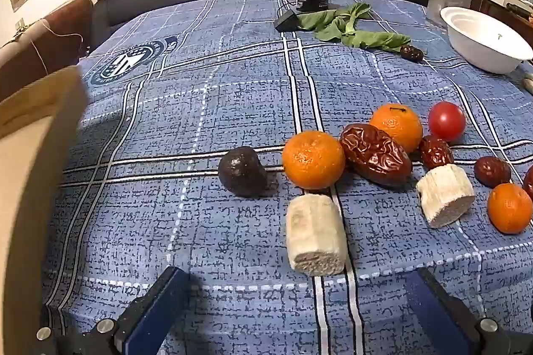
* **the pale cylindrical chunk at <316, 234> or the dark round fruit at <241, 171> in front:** The pale cylindrical chunk.
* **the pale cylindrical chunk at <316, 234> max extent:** 1.4 in.
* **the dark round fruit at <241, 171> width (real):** 0.9 in.
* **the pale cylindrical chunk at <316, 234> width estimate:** 0.9 in.
